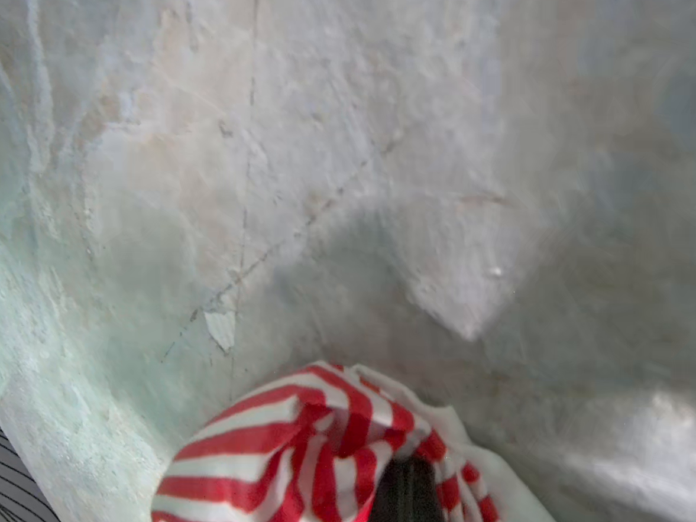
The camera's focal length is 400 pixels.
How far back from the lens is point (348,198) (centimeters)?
8.9

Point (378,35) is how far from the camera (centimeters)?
7.0

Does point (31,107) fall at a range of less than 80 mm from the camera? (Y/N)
N.

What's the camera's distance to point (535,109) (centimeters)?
5.9

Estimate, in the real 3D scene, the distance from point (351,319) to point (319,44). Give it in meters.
0.060

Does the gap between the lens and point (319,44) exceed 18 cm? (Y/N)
N.

